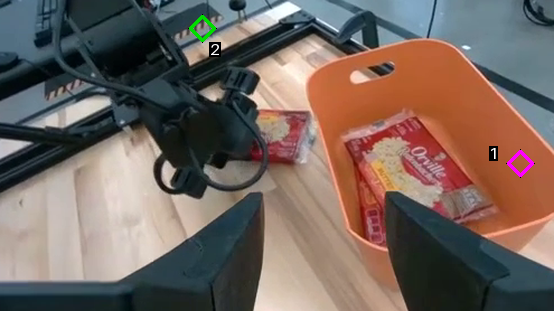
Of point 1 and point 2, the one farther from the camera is point 2.
